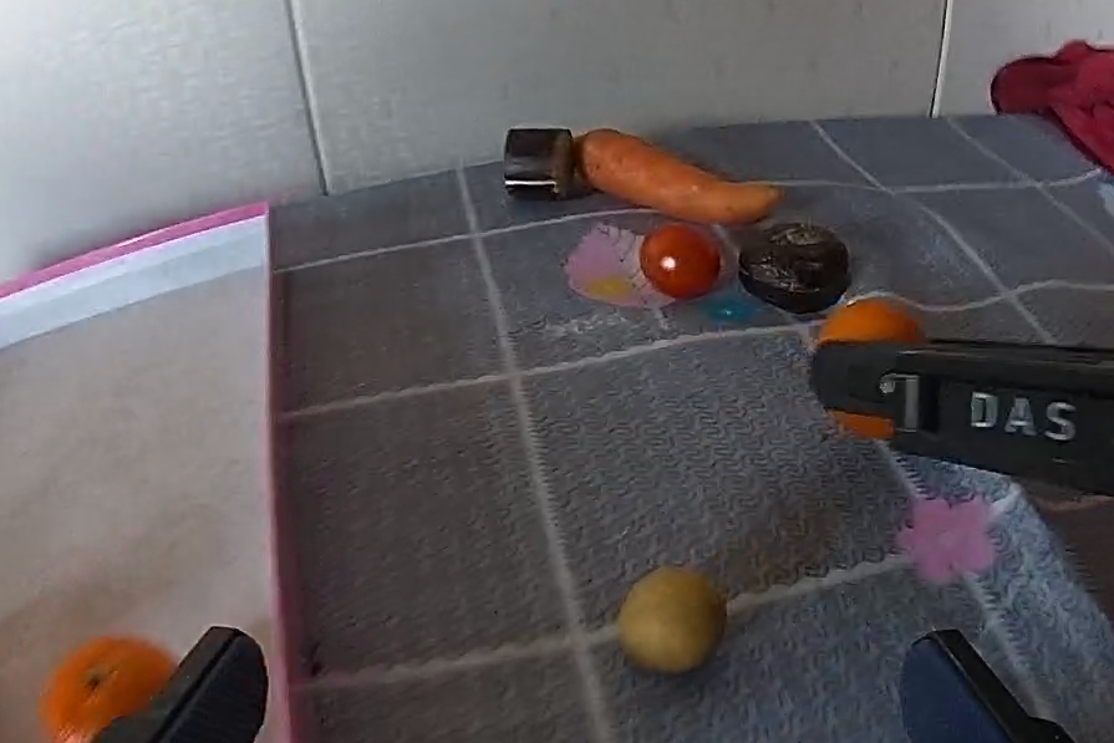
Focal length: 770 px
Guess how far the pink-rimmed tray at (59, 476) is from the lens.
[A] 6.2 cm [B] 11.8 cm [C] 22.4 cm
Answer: C
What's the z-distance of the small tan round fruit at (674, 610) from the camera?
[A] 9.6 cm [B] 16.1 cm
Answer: B
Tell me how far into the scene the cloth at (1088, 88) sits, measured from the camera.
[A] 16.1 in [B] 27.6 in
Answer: A
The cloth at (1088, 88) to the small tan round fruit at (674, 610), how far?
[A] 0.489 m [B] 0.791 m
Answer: A
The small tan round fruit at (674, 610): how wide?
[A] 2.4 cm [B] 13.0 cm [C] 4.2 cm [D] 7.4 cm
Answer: A
